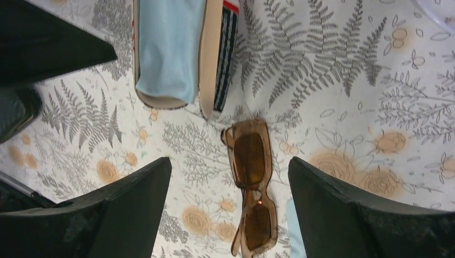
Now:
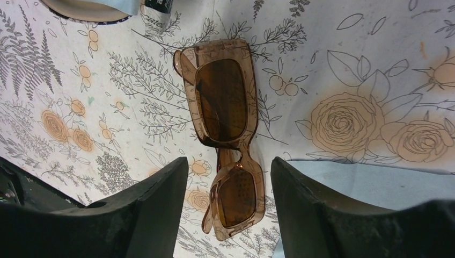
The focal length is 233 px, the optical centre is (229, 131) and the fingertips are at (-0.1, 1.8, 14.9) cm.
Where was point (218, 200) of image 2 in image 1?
[245, 228]
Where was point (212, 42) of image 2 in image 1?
[243, 123]
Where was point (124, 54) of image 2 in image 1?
[176, 123]
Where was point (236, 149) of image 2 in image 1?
[257, 190]
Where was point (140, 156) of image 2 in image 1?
[179, 197]
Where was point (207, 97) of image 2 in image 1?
[238, 155]
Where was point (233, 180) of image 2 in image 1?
[254, 215]
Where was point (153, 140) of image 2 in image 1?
[191, 184]
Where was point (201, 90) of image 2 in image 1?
[235, 151]
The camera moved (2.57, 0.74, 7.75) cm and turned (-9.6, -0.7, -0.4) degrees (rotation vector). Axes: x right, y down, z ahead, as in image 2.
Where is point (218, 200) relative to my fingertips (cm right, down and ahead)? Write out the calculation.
Match in image 1: (245, 228)
Lens distortion: small
Corrected for the turn = (245, 228) rotated by (9.6, 0.7, 0.4) degrees = (246, 185)
Parallax in x = 246 − 218 = 28 px
Pixels from centre = 246 − 229 = 17 px
Depth = (focal length × move right − pixels from centre × move ahead) ÷ parallax = (233 × 2.57 − 17 × 7.75) ÷ 28 = (598.81 − 131.75) ÷ 28 = 467.06 ÷ 28 = 16.7 cm
Right of the camera = (x − centre x) × depth ÷ focal length = (218 − 229) × 16.7 ÷ 233 = -0.8 cm
Down from the camera = (y − centre y) × depth ÷ focal length = (200 − 131) × 16.7 ÷ 233 = 4.9 cm
Offset = (right, down, depth) − fingertips = (-0.8, 4.9, 16.7) − (-0.1, 1.8, 14.9) = (-0.7, 3.1, 1.8) cm
Would the fingertips close on that exact spot? no
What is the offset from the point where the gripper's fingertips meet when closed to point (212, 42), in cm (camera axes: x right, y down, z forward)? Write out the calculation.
Match in image 1: (243, 123)
Lens distortion: small
Corrected for the turn = (243, 123) rotated by (9.6, 0.7, 0.4) degrees = (246, 83)
Parallax in y = 83 − 42 = 41 px
Pixels from centre = 83 − 131 = -48 px
Depth = (focal length × move down − pixels from centre × move ahead) ÷ parallax = (233 × 0.74 − (-48) × 7.75) ÷ 41 = (172.42 − (-372)) ÷ 41 = 544.42 ÷ 41 = 13.3 cm
Right of the camera = (x − centre x) × depth ÷ focal length = (212 − 229) × 13.3 ÷ 233 = -1.0 cm
Down from the camera = (y − centre y) × depth ÷ focal length = (42 − 131) × 13.3 ÷ 233 = -5.1 cm
Offset = (right, down, depth) − fingertips = (-1.0, -5.1, 13.3) − (-0.1, 1.8, 14.9) = (-0.9, -6.9, -1.6) cm
Would the fingertips close on that exact spot? no
